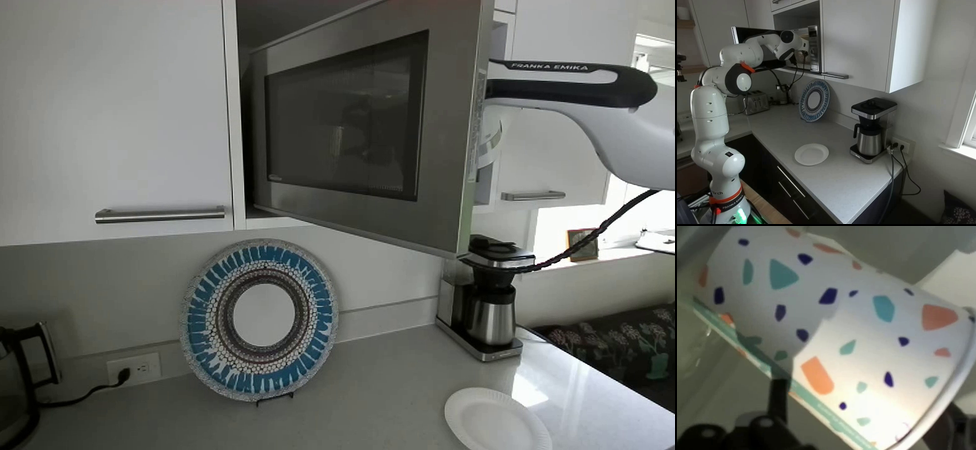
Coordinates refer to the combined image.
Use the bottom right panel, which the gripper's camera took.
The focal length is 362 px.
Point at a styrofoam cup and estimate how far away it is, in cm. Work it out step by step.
Pixel: (820, 312)
Opposite edges: (698, 284), (950, 402)
Size in the image = √((950 - 698)² + (402 - 284)²) = 278 px
True size ≈ 11.6 cm
Distance from the camera = focal length × true size / size in the image = 362 × 11.6 / 278 = 15.1 cm
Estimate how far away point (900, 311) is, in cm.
14.2
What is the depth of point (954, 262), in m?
0.264
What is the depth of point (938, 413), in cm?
13.8
